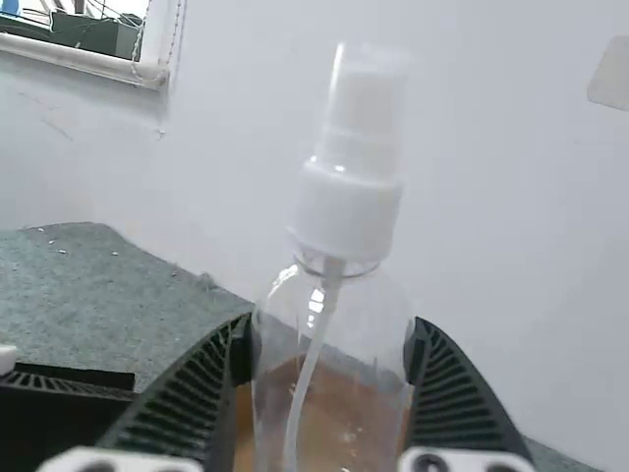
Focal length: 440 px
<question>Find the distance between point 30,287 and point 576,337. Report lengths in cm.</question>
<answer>62.5 cm</answer>
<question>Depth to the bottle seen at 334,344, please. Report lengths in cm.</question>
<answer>10.9 cm</answer>
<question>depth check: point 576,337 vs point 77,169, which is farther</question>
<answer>Point 77,169</answer>
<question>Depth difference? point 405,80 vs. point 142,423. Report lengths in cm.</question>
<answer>40.5 cm</answer>
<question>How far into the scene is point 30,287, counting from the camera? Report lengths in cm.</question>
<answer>55.1 cm</answer>
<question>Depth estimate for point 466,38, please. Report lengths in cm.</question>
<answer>45.3 cm</answer>
